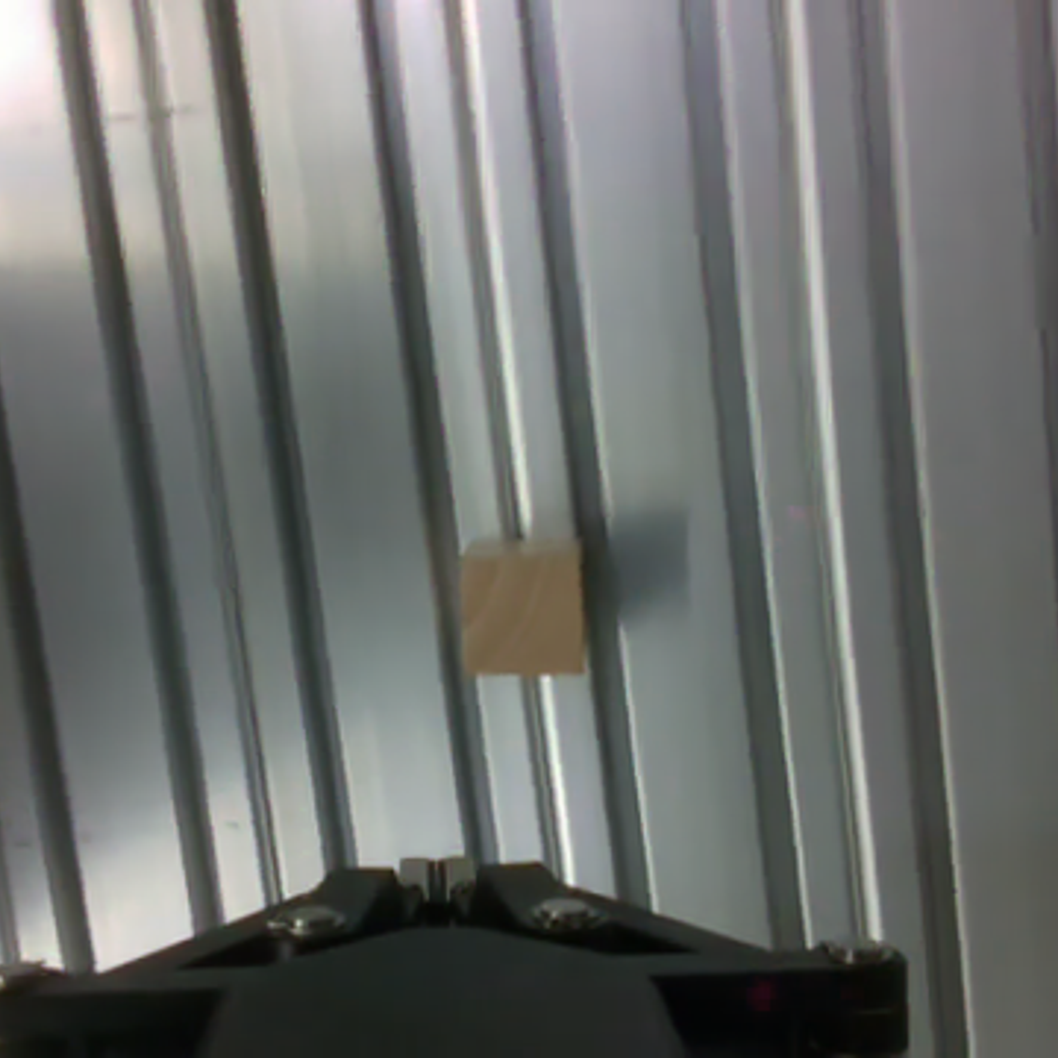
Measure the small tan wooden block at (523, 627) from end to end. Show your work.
Actual size ≈ 3.2 cm
Edge pixels: (523, 545), (523, 674)
Apparent size = 674 - 545 = 129 px
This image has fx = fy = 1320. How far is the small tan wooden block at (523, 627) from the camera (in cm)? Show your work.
Distance = focal length * actual size / apparent size = 1320 * 3.2 / 129 = 32.7 cm
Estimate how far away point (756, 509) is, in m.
0.347
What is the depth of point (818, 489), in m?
0.345
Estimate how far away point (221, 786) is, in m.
0.374
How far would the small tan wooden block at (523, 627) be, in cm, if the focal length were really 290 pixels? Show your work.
Distance = focal length * actual size / apparent size = 290 * 3.2 / 129 = 7.2 cm
